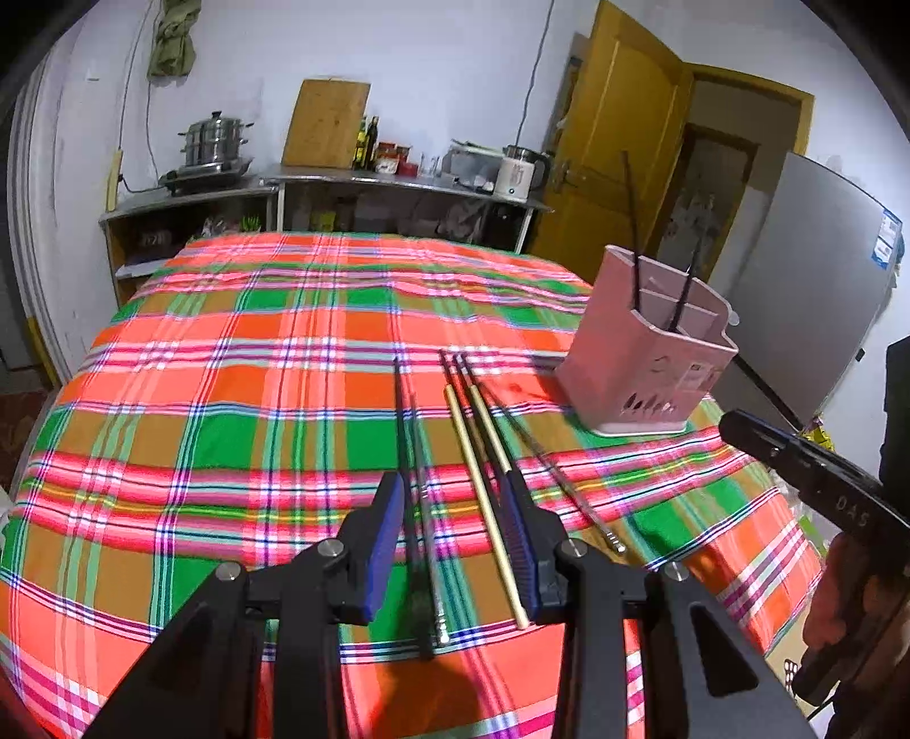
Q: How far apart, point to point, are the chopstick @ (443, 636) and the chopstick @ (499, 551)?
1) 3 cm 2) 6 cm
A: 2
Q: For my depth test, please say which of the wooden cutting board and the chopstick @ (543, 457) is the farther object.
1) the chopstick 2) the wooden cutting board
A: 2
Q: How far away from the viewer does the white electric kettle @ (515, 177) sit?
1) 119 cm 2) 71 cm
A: 1
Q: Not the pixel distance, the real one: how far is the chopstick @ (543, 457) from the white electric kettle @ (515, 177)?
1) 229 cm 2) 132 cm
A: 2
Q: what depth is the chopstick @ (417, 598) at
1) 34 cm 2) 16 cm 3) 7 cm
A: 2
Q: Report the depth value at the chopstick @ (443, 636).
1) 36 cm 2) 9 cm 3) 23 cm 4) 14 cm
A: 4
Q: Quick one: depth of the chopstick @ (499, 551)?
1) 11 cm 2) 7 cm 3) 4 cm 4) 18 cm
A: 4
